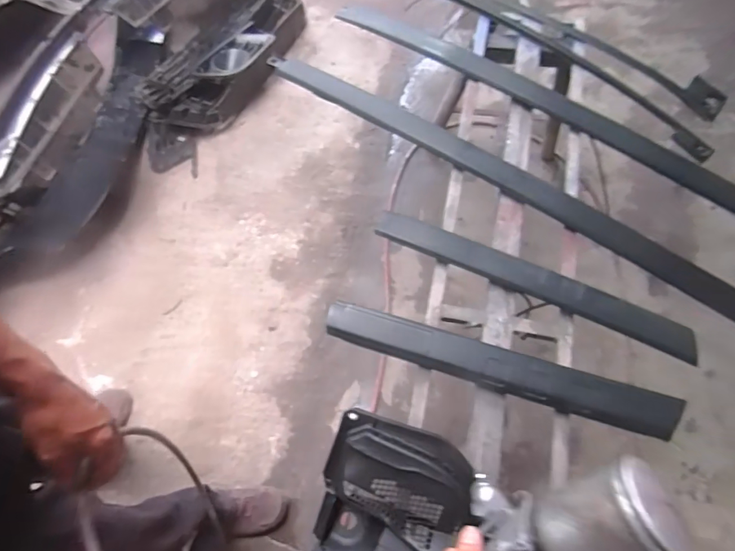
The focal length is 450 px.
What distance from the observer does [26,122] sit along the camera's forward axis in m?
1.066

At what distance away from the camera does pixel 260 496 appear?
112.3 centimetres

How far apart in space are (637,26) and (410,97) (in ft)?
3.119

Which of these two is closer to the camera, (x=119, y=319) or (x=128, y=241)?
(x=119, y=319)

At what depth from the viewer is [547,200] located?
0.898 meters

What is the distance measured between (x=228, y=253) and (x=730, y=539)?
1.489 metres

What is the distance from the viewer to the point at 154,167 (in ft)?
4.799

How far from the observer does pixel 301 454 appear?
1.223m

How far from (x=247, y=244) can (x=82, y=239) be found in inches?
20.52

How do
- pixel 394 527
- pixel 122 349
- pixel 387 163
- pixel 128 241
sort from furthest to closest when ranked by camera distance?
pixel 387 163
pixel 128 241
pixel 122 349
pixel 394 527

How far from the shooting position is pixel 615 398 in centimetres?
72.4

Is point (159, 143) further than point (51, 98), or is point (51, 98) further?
point (159, 143)

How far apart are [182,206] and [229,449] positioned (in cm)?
74.9

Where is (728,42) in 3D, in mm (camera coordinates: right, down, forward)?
(1338, -864, 1677)

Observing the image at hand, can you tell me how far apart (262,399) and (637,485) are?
101.7 cm

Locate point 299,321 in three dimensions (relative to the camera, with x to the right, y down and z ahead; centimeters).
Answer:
(-20.0, 13.5, 133.3)

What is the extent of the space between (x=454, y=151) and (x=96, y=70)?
938 mm

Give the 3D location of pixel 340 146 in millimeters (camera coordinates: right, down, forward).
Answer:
(-93, -440, 1539)

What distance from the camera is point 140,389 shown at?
1219 mm

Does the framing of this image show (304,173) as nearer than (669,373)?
No

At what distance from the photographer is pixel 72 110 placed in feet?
3.605

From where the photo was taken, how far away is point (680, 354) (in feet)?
2.501

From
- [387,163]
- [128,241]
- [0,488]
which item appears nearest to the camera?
[0,488]
